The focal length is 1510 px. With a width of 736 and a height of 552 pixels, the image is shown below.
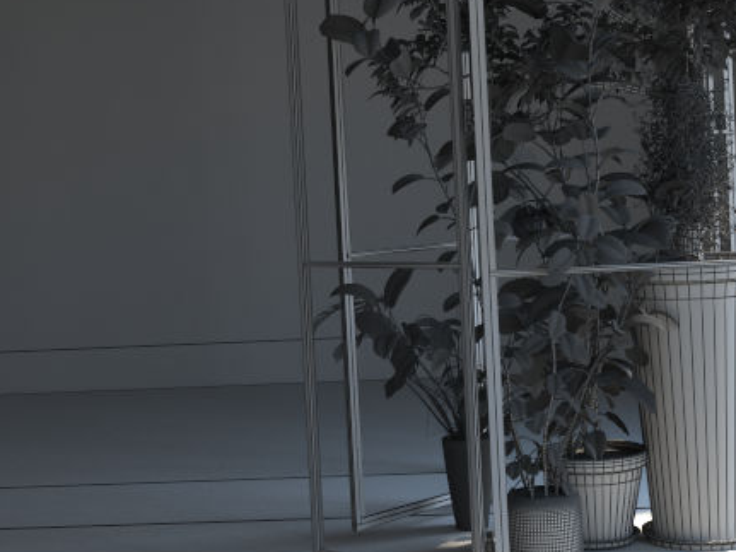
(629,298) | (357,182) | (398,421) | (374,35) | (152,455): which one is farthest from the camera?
(357,182)

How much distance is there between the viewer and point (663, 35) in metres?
5.05

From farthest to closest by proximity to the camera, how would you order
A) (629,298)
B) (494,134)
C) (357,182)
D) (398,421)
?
(357,182), (398,421), (494,134), (629,298)

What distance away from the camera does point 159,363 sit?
36.4 ft

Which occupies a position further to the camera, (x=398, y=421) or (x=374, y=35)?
(x=398, y=421)

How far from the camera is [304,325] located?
5586 millimetres

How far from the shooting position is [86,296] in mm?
11099

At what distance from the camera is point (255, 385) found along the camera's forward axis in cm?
1099

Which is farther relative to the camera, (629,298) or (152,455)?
(152,455)

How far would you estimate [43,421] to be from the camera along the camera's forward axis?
9.80 m

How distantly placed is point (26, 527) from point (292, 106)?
2.45 m

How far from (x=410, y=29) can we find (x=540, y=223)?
15.5 ft

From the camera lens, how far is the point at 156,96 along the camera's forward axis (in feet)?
35.9

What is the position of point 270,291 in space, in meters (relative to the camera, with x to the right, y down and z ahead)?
(-0.70, 0.11, 10.98)

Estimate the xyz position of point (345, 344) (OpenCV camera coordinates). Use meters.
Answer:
(-0.09, 0.27, 6.04)

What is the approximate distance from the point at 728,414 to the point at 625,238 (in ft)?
2.77

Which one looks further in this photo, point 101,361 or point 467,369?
point 101,361

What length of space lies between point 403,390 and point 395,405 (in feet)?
2.19

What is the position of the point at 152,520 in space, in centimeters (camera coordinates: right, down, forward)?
(-95, 108, 675)

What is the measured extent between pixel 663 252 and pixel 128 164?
598cm

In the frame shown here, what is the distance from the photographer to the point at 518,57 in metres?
5.94

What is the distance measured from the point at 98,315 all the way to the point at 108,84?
1682 millimetres

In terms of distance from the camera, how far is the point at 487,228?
4.98 meters
